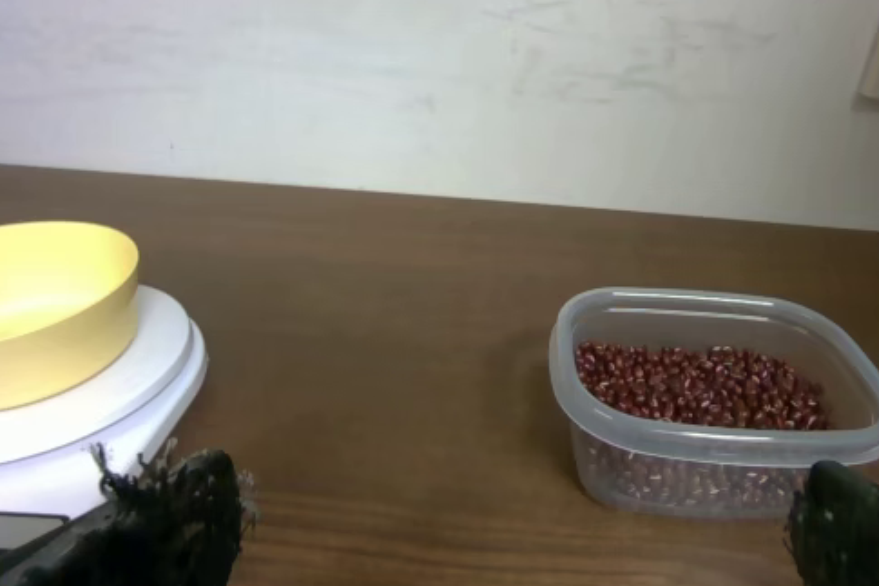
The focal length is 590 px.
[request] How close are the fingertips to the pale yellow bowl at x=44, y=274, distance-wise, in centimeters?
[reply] 36.4
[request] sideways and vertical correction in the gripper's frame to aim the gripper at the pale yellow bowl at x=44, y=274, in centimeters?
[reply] 27.5 left and 6.9 down
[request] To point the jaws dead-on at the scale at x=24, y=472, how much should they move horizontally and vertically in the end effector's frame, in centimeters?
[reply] 22.5 left and 12.0 down
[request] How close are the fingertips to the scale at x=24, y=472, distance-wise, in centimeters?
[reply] 28.5
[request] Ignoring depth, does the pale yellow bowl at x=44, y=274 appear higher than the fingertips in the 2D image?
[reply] yes
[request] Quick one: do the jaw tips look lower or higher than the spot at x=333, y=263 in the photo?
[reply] lower
